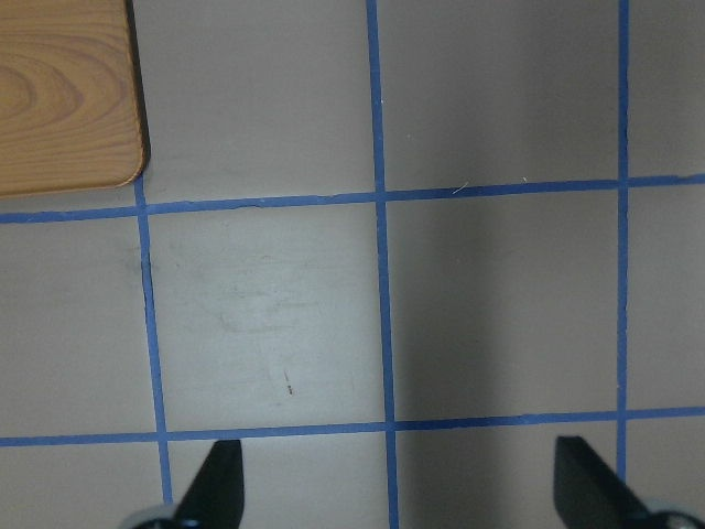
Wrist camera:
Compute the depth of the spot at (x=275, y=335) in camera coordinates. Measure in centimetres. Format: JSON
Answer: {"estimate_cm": 52.7}
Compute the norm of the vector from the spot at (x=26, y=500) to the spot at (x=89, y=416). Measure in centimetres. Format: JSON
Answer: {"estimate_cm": 12.3}
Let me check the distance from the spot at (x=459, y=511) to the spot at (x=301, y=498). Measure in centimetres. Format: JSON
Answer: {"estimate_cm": 17.0}
